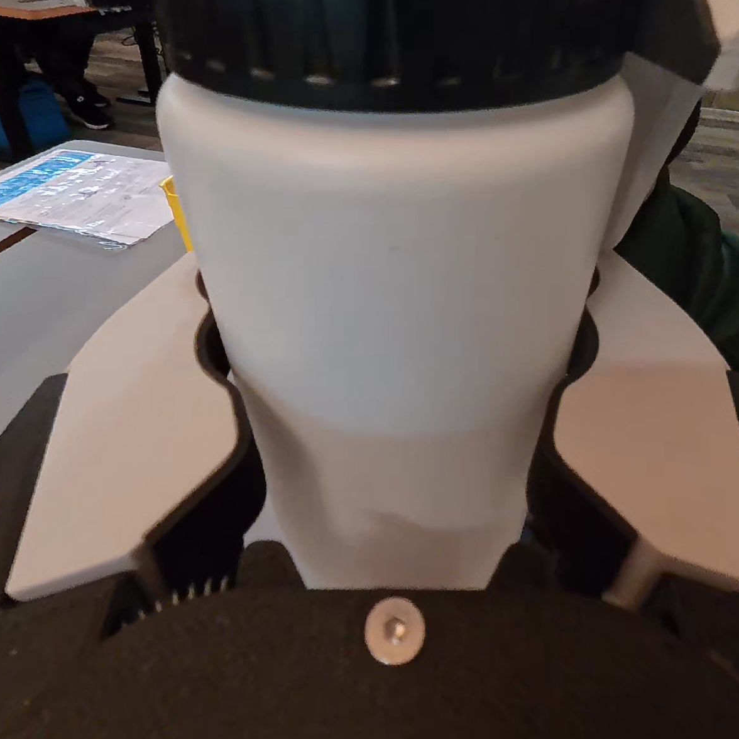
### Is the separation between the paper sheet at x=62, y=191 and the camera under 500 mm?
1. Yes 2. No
2

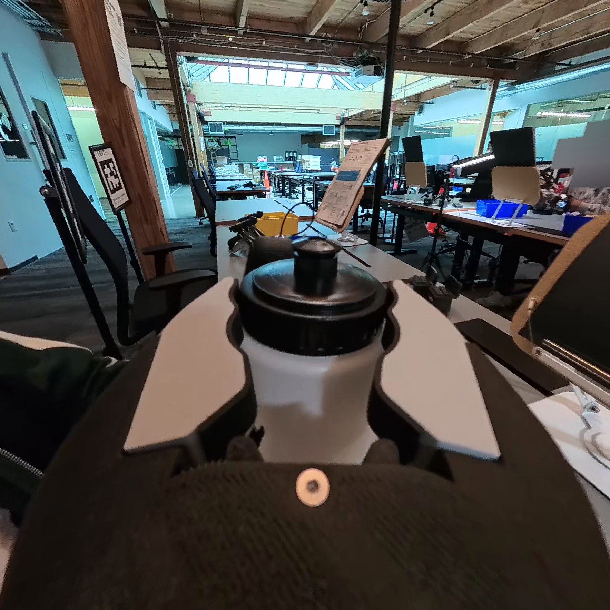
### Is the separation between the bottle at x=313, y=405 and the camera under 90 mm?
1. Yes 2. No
2

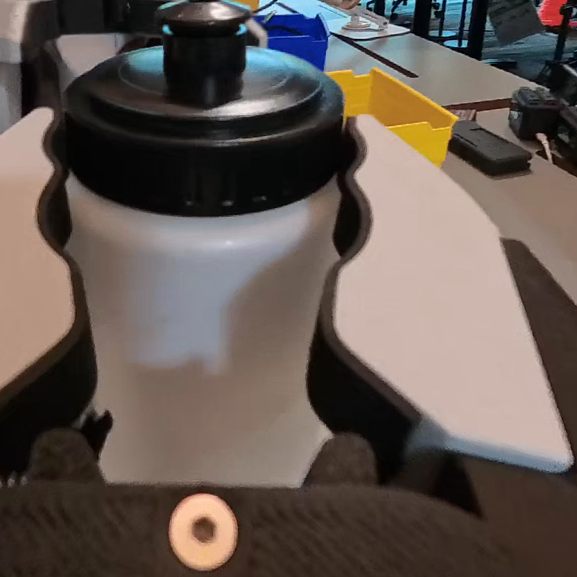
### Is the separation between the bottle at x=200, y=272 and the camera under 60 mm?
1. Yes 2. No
2

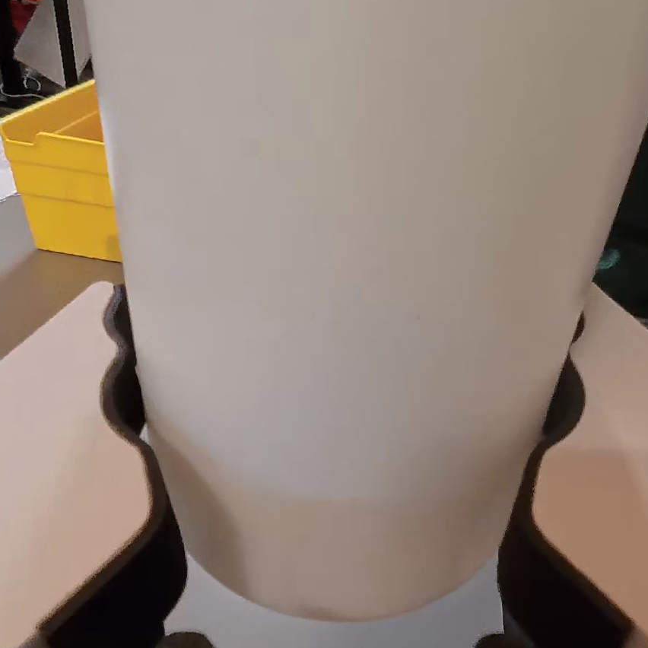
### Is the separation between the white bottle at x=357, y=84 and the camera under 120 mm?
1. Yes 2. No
1

